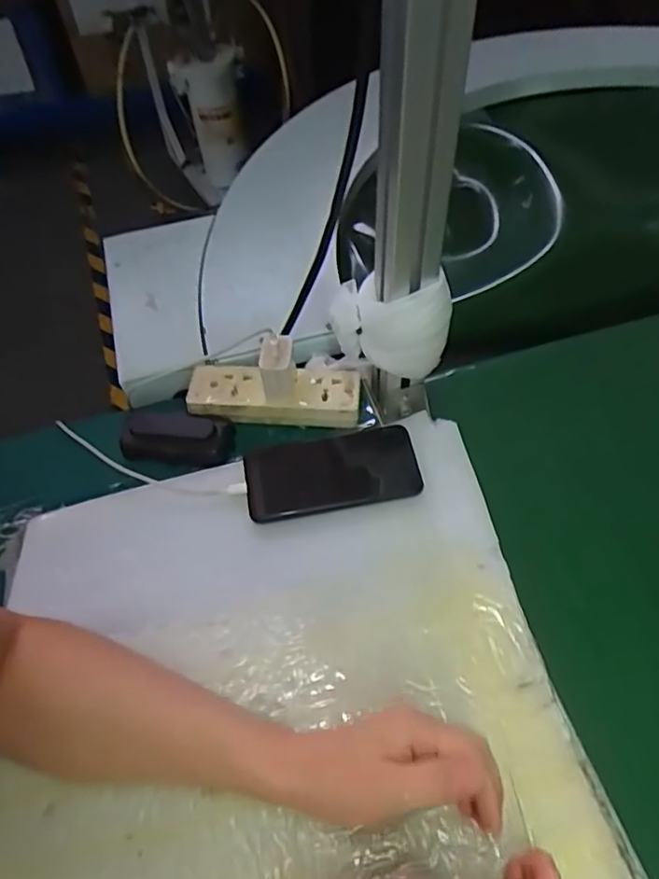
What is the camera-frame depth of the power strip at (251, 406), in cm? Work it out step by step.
Edge pixels: (186, 392), (360, 401)
Real span parallel to the image plane ~ 17.3 cm
Span in the image = sqrt((360 - 186)**2 + (401 - 392)**2) = 174 px
Focal length ~ 600 px
Distance = focal length * real span / span in the image = 600 * 17.3 / 174 = 59.7 cm
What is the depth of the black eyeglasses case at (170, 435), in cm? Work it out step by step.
Edge pixels: (122, 431), (234, 444)
Real span parallel to the image plane ~ 10.9 cm
Span in the image = sqrt((234 - 122)**2 + (444 - 431)**2) = 113 px
Distance = focal length * real span / span in the image = 600 * 10.9 / 113 = 57.9 cm
